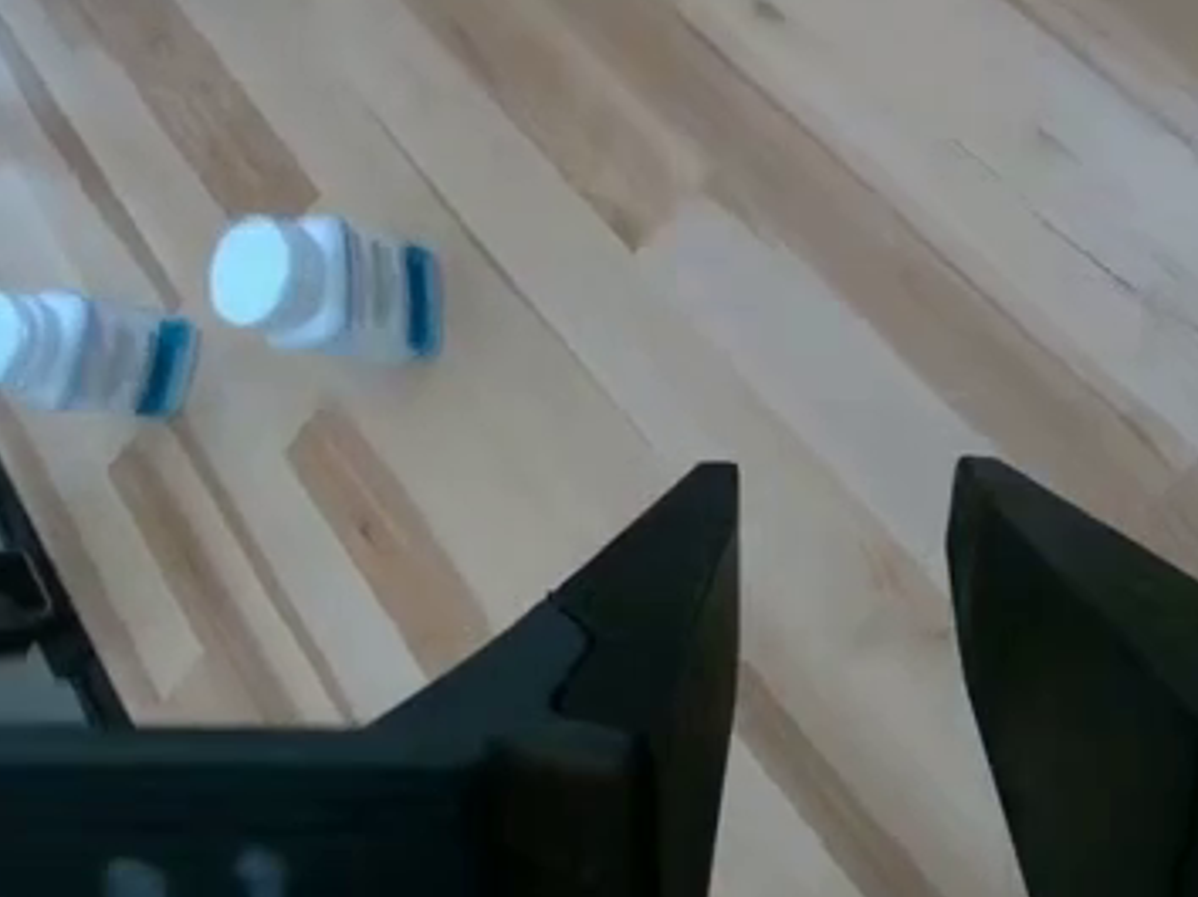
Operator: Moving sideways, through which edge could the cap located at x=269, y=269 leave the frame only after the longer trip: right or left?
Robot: right
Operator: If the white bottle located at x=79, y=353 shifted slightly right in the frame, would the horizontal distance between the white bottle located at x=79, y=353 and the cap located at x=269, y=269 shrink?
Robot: yes
